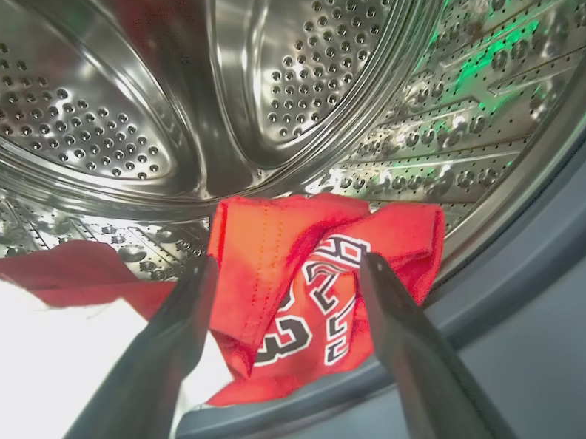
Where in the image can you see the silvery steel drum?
[35, 96]

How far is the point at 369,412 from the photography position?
0.135m

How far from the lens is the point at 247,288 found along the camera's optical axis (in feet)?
0.377

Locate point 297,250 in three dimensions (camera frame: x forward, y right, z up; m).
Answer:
(0.117, 0.002, -0.011)

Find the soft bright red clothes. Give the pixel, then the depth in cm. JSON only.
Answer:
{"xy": [323, 281], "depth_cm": 12.0}

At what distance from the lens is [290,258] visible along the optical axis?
0.117 m

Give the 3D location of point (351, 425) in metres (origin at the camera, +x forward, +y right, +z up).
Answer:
(0.136, 0.023, -0.080)

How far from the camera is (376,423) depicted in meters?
0.131

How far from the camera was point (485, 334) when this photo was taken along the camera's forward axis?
12.0 cm

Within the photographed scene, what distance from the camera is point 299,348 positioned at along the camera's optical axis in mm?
123

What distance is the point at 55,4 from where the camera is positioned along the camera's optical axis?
297 mm

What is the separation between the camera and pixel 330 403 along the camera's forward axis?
14.3cm
